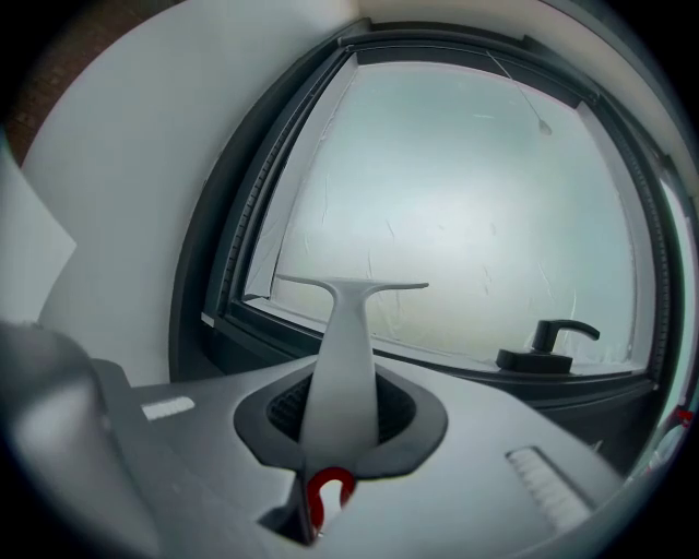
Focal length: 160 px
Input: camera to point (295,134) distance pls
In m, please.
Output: around 0.220 m
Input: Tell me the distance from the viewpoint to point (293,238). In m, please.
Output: around 0.255 m
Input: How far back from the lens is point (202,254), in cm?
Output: around 17.7 cm
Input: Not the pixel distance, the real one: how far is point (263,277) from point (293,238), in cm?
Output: around 7.7 cm
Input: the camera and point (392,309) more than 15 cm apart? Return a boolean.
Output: true
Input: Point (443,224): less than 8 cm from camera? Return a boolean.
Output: false
